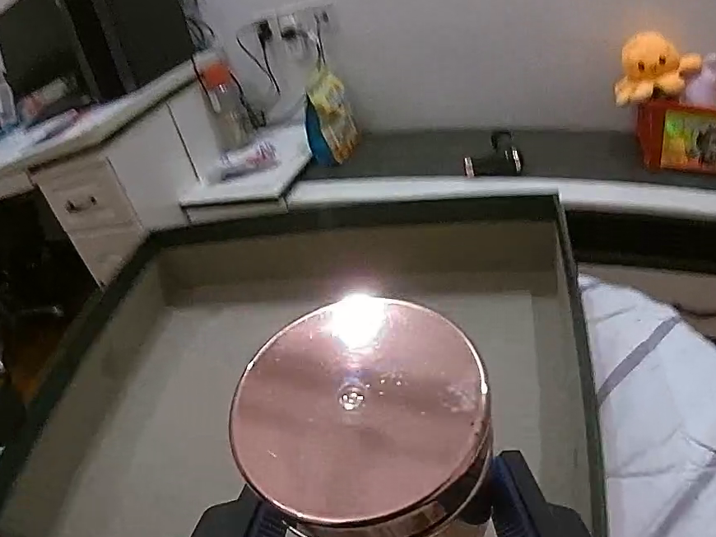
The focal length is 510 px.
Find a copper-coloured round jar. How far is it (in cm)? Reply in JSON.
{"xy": [362, 422], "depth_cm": 8.7}
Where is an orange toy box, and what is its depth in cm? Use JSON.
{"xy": [712, 138], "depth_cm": 85.8}
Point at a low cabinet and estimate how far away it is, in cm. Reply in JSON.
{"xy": [646, 200], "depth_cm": 87.8}
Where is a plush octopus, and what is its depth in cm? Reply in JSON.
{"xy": [650, 64], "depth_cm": 83.7}
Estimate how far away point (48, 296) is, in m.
1.72
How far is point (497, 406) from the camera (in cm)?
23.9
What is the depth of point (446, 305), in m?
0.30
